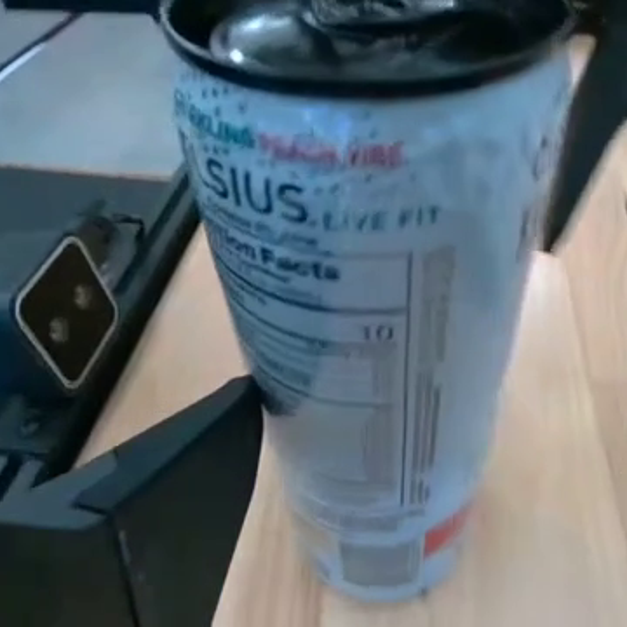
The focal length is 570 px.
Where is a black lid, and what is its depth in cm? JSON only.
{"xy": [349, 42], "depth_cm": 6.9}
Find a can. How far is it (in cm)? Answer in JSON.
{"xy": [371, 141], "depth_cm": 6.3}
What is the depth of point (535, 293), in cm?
26.5
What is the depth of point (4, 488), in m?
0.190
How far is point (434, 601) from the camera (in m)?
0.168
